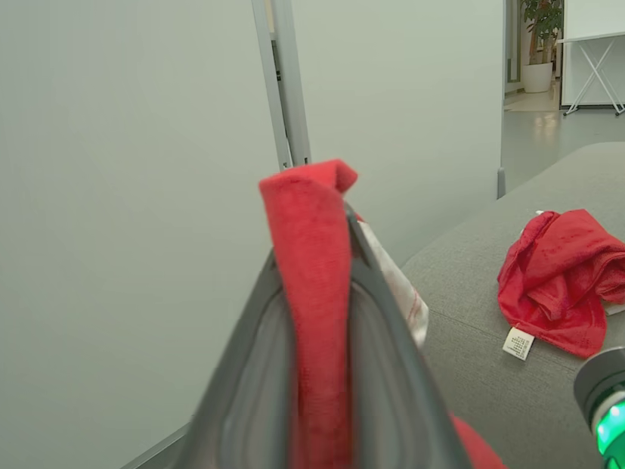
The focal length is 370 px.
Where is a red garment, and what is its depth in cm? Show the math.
Pixel: (572, 267)
Edges: (531, 335), (601, 227)
Size in pixels = √((601 - 531)² + (335 - 227)²) = 129 px
Real size ≈ 14.8 cm
Distance = focal length · real size / size in pixels = 370 · 14.8 / 129 = 42.4 cm
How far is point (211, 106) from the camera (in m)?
0.608
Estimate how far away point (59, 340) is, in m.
0.503
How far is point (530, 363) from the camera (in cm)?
39.7
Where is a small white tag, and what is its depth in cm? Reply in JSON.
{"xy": [518, 341], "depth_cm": 40.3}
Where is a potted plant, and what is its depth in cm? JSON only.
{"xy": [542, 4], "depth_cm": 400.7}
